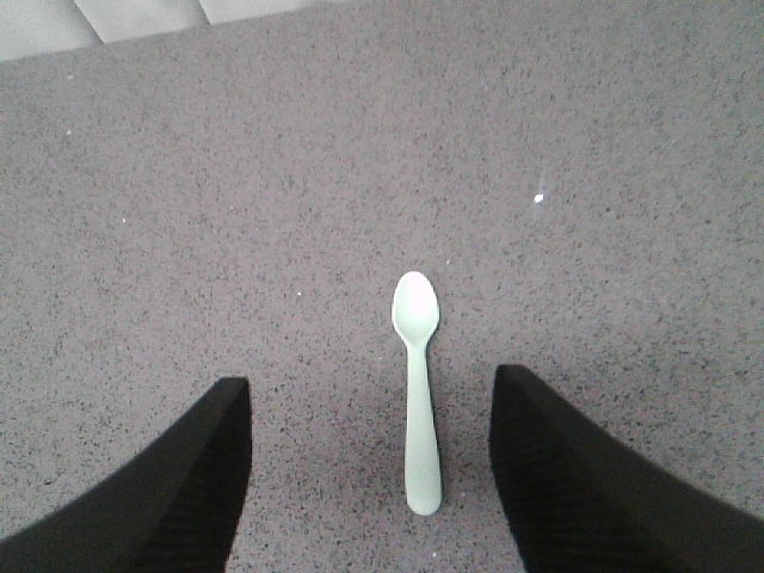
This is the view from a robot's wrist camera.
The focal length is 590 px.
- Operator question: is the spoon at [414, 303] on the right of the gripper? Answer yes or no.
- Yes
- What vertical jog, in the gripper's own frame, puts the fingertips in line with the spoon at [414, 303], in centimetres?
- Down: 11 cm
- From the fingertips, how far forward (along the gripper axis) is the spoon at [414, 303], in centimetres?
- About 27 cm
